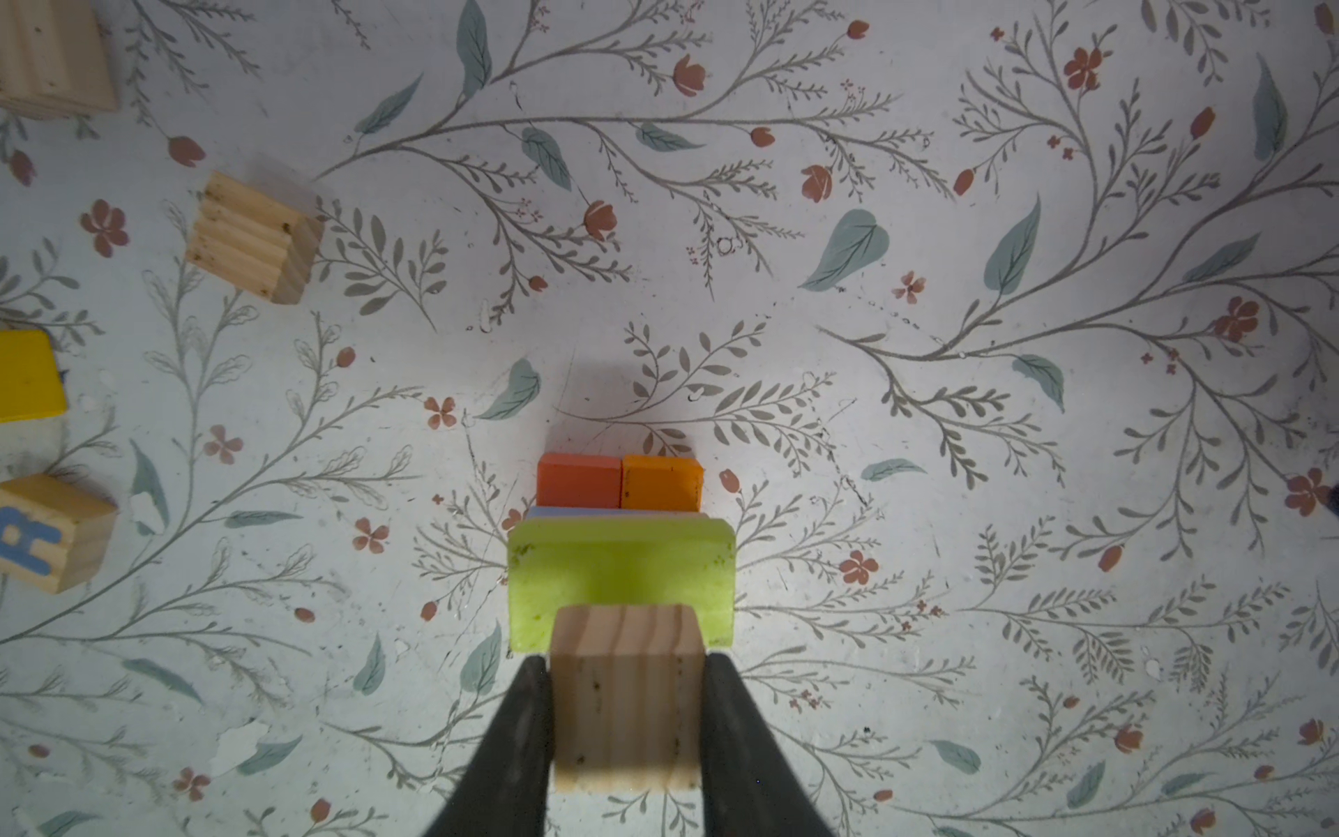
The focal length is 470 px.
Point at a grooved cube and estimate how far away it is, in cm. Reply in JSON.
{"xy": [250, 248], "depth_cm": 15.4}
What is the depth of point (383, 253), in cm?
16.8
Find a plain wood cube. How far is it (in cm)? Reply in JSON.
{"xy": [626, 696], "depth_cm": 8.6}
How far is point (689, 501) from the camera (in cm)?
16.8
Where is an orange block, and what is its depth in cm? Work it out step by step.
Pixel: (661, 482)
Endpoints: (622, 482), (703, 485)
Size in the image = sqrt((703 - 622)^2 + (485 - 482)^2) = 81 px
Physical size ≈ 2.9 cm
Distance = focal length * physical size / size in the image = 470 * 2.9 / 81 = 16.8 cm
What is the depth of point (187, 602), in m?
0.187
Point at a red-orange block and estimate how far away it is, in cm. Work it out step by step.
Pixel: (577, 480)
Endpoints: (537, 479), (622, 482)
Size in the image = sqrt((622 - 537)^2 + (482 - 479)^2) = 85 px
Physical size ≈ 3.0 cm
Distance = focal length * physical size / size in the image = 470 * 3.0 / 85 = 16.6 cm
